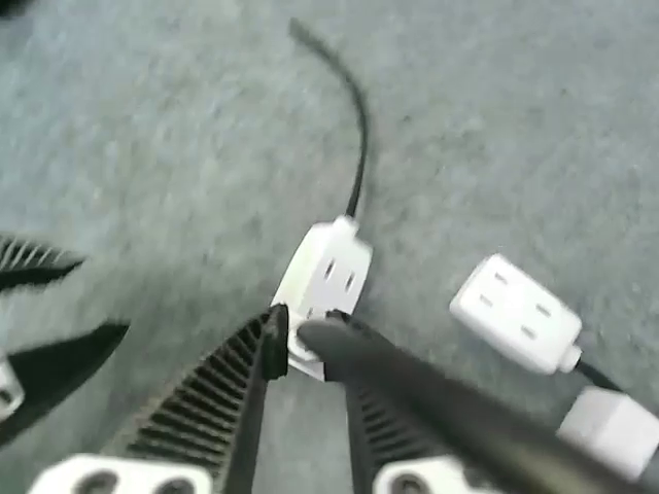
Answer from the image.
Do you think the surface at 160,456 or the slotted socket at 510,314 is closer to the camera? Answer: surface at 160,456
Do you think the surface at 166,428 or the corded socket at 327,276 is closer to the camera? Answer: surface at 166,428
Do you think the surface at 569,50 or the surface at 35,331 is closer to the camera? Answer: surface at 35,331
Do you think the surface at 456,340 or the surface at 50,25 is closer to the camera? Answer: surface at 456,340
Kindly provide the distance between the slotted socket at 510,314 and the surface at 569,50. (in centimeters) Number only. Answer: 16.3
